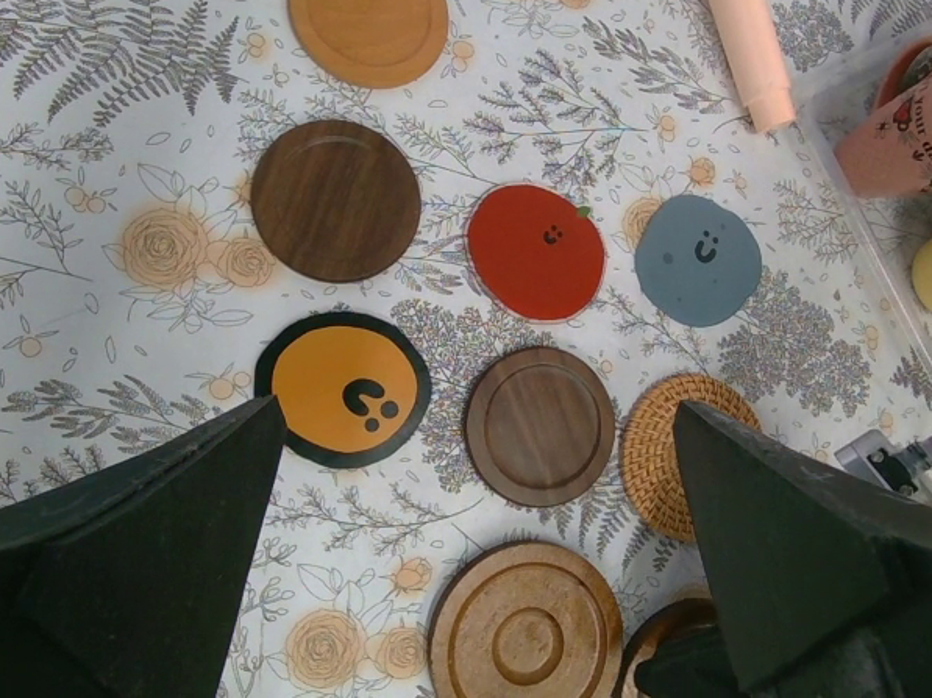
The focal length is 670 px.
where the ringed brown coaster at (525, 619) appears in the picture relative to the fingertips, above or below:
below
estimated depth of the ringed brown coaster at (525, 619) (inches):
14
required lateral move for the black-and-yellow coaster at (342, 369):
left
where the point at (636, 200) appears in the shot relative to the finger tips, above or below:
above
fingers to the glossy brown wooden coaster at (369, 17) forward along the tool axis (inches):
12
